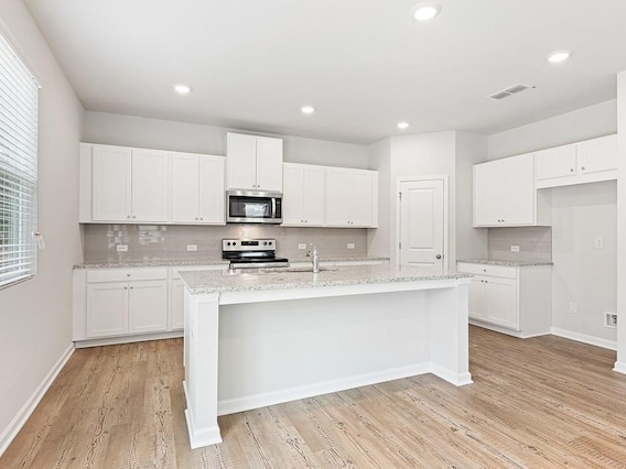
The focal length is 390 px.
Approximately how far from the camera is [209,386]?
7.55 ft

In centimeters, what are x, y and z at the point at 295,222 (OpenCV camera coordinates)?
(-24, -16, 539)

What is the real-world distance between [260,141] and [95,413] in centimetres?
353

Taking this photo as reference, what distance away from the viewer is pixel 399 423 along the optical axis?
2470 mm

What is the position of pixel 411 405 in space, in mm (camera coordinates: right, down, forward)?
(693, 1203, 2711)

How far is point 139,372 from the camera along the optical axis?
11.2 feet

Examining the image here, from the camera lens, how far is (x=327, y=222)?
5.59m

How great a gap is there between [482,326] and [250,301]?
12.6ft

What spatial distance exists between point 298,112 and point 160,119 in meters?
1.76

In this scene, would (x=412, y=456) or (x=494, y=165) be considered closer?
(x=412, y=456)

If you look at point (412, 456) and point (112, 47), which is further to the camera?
point (112, 47)

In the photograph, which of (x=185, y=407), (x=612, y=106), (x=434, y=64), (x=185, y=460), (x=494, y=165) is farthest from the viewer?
(x=494, y=165)

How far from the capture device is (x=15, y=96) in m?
2.49

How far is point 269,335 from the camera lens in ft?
9.04

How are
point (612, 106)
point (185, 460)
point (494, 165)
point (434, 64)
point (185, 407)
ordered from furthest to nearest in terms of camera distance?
point (494, 165), point (612, 106), point (434, 64), point (185, 407), point (185, 460)

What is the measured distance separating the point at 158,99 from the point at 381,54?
246 centimetres

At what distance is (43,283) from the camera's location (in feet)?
9.93

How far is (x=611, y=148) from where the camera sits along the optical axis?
378 centimetres

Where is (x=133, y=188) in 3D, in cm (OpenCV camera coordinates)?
(-206, -53, 452)

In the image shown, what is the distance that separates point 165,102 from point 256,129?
4.19ft

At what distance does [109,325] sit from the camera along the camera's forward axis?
4.20 m

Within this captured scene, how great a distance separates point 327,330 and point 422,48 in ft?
7.52

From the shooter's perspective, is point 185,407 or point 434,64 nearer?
point 185,407
